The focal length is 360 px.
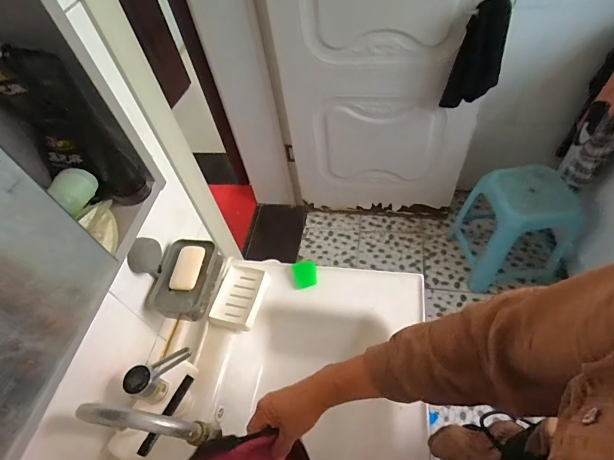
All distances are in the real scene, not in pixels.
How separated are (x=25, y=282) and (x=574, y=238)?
160.1cm

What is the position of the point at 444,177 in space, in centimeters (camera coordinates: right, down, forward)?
(62.2, -23.6, 162.8)

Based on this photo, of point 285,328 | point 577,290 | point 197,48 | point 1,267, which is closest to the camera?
point 1,267

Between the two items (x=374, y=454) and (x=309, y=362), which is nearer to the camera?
(x=374, y=454)

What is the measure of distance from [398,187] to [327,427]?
1.193 metres

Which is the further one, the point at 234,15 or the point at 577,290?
the point at 234,15

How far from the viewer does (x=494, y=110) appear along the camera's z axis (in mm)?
1339

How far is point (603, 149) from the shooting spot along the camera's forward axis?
1091 mm

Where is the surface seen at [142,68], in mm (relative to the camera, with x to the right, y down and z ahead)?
(-259, -255, 570)

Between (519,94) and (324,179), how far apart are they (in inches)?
32.30

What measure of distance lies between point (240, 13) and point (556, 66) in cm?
124.6

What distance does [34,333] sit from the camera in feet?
0.886

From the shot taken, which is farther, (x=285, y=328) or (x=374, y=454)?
(x=285, y=328)

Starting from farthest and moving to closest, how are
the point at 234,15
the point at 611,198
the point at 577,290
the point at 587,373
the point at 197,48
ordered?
the point at 197,48
the point at 234,15
the point at 611,198
the point at 577,290
the point at 587,373

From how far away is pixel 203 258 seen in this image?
0.645m

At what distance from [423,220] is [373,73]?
763 mm

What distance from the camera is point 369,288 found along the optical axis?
71.3 cm

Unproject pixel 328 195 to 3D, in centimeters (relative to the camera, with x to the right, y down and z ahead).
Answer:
(10.5, -16.9, 174.0)

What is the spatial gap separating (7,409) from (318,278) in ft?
1.751

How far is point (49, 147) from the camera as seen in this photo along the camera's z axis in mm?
384

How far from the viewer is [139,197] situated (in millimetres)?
405

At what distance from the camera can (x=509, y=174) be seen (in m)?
1.399

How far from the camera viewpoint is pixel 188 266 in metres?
0.637
